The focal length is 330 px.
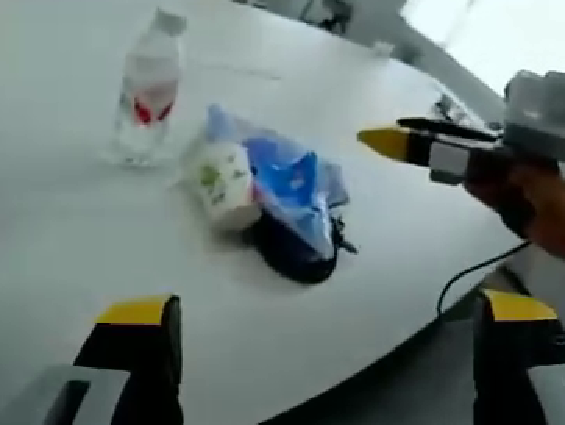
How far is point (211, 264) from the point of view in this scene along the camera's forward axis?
318 mm

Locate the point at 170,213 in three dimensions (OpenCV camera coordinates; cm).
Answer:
(-11.7, 0.4, 33.5)

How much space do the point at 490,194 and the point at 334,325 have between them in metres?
0.200

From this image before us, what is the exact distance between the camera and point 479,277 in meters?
0.502

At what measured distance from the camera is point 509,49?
1.883 m

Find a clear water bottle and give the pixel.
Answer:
(147,91)

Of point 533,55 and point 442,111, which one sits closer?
point 442,111

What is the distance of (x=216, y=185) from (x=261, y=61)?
51.6cm

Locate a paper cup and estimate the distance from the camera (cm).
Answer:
[223,182], 32.2 cm

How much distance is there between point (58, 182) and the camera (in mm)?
286

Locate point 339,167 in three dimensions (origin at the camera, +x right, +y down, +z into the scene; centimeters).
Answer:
(9.0, -7.0, 51.7)

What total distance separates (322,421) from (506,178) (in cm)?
25.7

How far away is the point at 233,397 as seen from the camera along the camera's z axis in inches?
9.35

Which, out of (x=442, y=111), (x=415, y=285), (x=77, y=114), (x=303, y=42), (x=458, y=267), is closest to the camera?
(x=77, y=114)

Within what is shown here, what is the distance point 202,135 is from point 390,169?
1.242 ft

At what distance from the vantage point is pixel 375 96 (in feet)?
3.060

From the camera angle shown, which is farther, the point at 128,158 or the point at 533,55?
the point at 533,55

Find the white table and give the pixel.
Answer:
[21,164]

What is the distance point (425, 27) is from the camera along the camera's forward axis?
2.388 metres

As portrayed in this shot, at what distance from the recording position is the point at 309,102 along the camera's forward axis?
0.681m
